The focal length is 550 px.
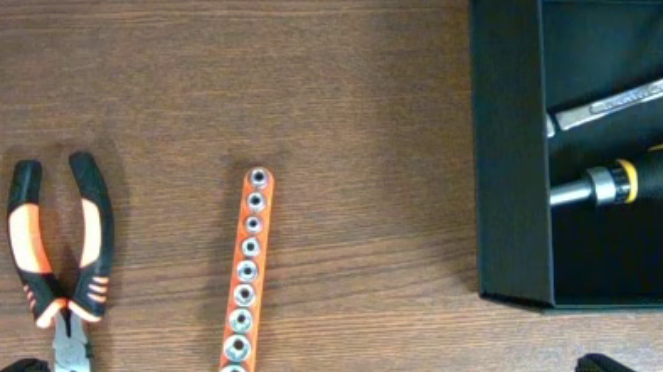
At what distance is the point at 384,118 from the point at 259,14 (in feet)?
0.32

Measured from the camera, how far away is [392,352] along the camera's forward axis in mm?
305

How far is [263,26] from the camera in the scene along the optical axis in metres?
0.33

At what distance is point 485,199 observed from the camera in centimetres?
30.8

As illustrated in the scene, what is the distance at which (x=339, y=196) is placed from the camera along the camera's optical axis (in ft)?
1.03

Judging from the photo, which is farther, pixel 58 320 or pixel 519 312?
pixel 519 312

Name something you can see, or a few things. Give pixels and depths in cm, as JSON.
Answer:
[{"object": "orange socket rail", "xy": [246, 281], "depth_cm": 28.7}, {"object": "screwdriver", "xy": [652, 175], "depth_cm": 29.9}, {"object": "wrench", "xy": [655, 90], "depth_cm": 32.5}, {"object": "container", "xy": [510, 142], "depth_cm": 27.6}]

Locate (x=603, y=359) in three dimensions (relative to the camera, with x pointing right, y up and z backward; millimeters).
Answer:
(44, -28, -89)

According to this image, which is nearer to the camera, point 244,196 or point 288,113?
point 244,196

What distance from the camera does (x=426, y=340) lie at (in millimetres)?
307

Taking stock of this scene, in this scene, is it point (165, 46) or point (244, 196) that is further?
point (165, 46)

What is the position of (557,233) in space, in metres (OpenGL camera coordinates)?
(0.131, -0.027, -0.319)

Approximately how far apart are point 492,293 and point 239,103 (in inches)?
6.99

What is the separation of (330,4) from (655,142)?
0.21 m

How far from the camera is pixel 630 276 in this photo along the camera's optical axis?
318 mm

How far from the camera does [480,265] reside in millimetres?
312

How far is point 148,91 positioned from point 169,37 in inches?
1.36

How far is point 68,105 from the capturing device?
12.27 inches
